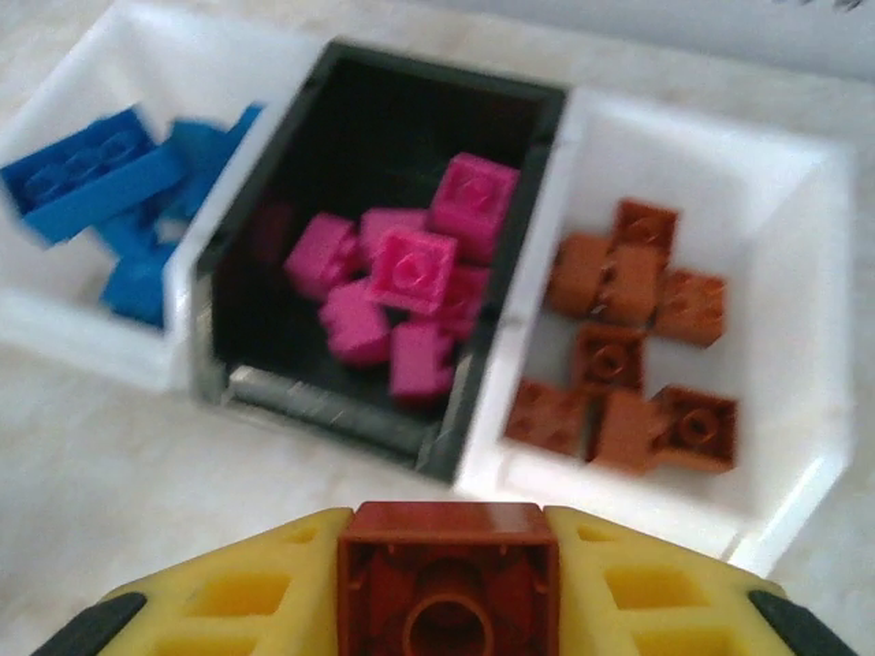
**Question:** A crop window starts centred on the image; to bring it closer to the blue brick seen at column 107, row 167, should it slide left or right?
a) right
b) left
**Answer:** b) left

**Question:** If someone assumed the black tray seen at column 375, row 126 was exactly as large as the magenta pink studded brick seen at column 323, row 260, would they overestimate or underestimate the size of the black tray seen at column 375, row 126?
a) underestimate
b) overestimate
**Answer:** a) underestimate

**Question:** Which half of the frame is the worse place to drop a tool that must not touch the blue brick seen at column 107, row 167, left or right?
a) right
b) left
**Answer:** b) left

**Question:** Suppose the robot's fingers can barely span the black tray seen at column 375, row 126. Would they span the magenta pink studded brick seen at column 323, row 260?
a) yes
b) no
**Answer:** a) yes

